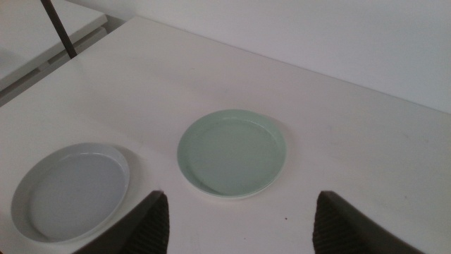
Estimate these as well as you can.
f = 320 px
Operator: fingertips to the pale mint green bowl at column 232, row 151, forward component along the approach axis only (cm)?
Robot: 40.5 cm
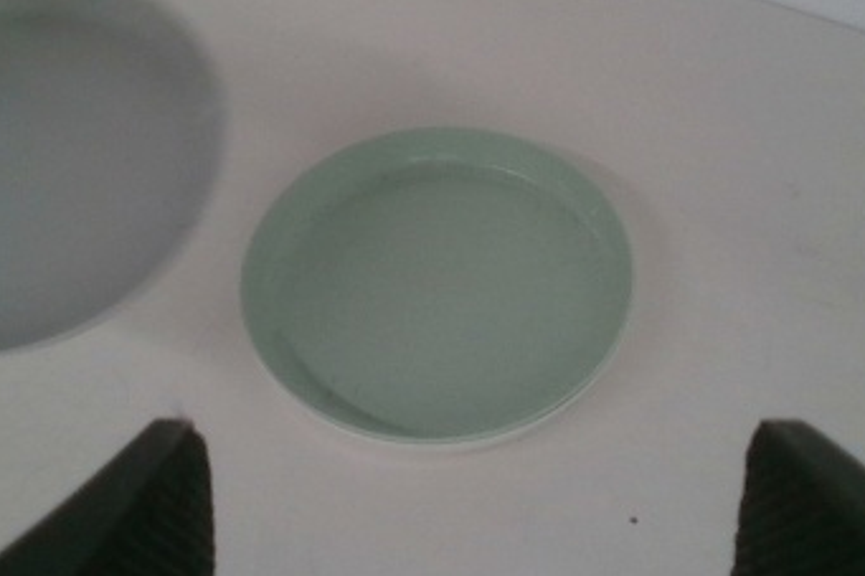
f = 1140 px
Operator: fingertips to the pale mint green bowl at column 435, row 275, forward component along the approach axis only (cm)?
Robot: 40.8 cm
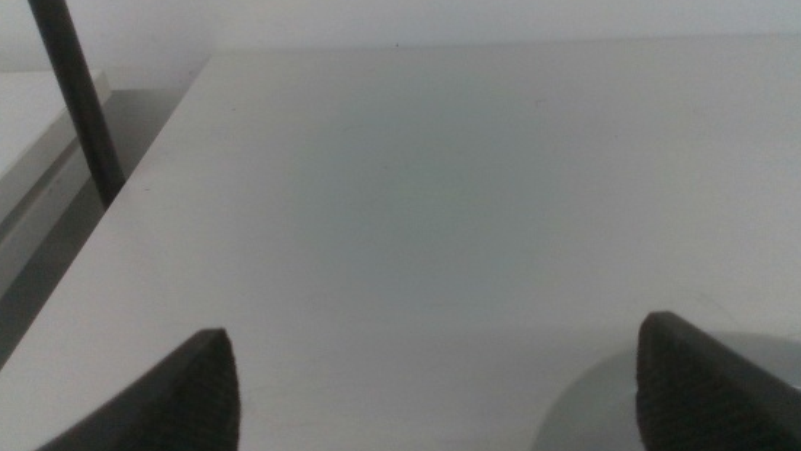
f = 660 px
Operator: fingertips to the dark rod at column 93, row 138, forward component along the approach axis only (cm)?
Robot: 32.0 cm
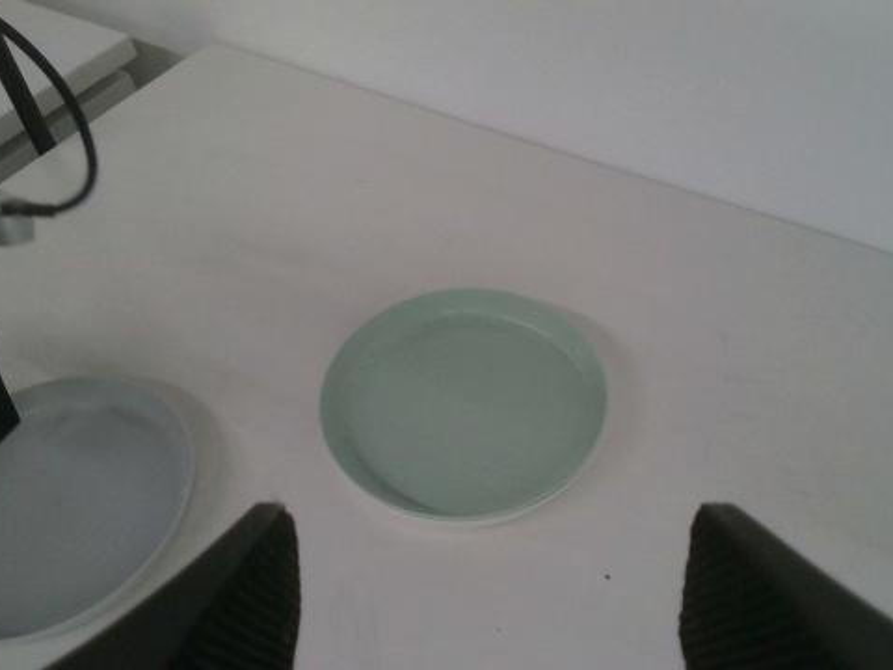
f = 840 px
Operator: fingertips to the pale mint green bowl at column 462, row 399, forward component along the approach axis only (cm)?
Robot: 40.6 cm
